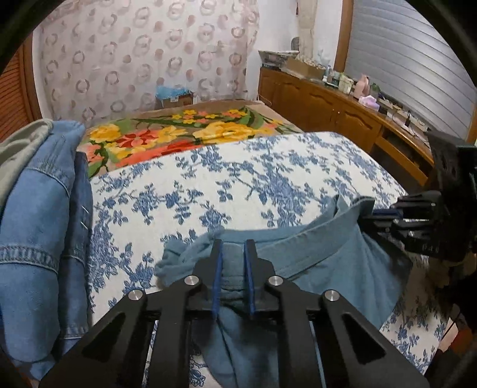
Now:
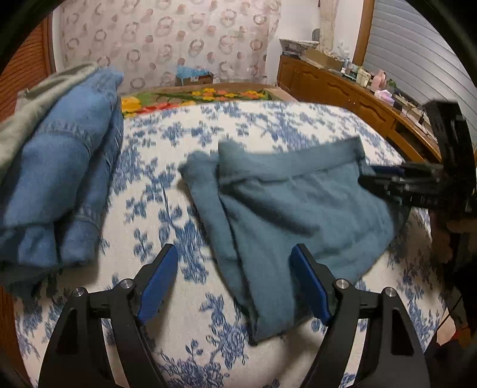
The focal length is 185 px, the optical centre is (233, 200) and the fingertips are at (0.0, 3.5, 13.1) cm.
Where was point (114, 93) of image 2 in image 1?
[67, 168]
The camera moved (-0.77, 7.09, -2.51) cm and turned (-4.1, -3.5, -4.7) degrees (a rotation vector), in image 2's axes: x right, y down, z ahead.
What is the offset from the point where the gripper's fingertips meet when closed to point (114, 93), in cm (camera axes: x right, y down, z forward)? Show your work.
Same point in image 1: (67, 168)
Lens distortion: too large to triangulate
Estimated depth ~ 14.9 cm
Right of the camera ~ -13.5 cm
Down from the camera ~ -12.1 cm
From the fingertips = (right, down, depth) - fingertips = (-13.5, -12.1, 14.9) - (0.0, 3.5, 13.1) = (-13.5, -15.6, 1.8) cm
Is that point where the fingertips would close? no
